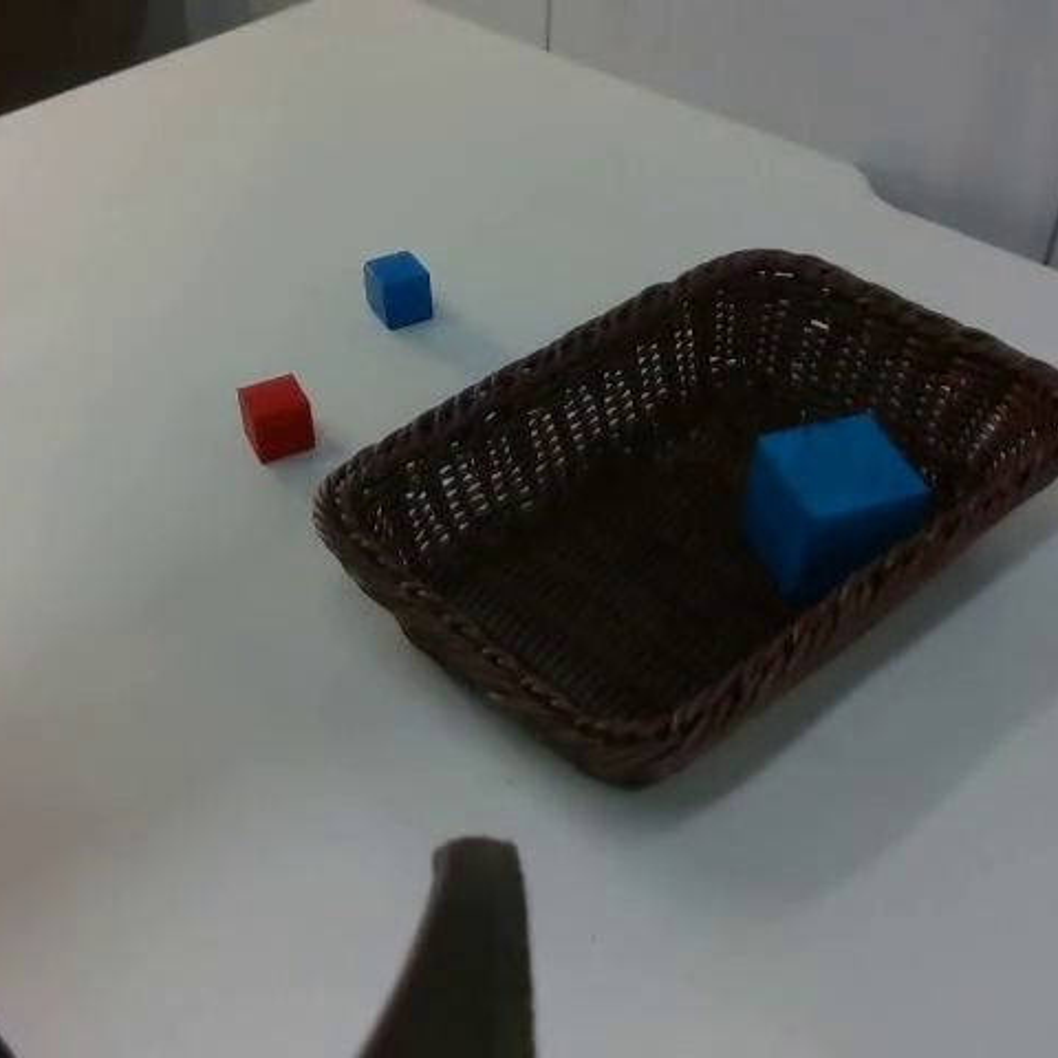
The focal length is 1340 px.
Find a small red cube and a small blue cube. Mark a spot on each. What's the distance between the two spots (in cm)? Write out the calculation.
Small red cube: pixel (278, 428), depth ≈ 65.3 cm
Small blue cube: pixel (838, 494), depth ≈ 52.1 cm
Difference in the image plane ≈ 23.1 cm
Depth difference = 65.3 - 52.1 = 13.2 cm
Straight-line distance = √(difference in the image plane² + depth difference²) = √(23.1² + 13.2²) = 26.6 cm
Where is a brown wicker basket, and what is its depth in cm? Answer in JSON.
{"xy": [543, 530], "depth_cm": 59.7}
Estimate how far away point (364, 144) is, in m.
0.914
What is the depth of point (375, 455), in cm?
55.2
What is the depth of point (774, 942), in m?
0.452
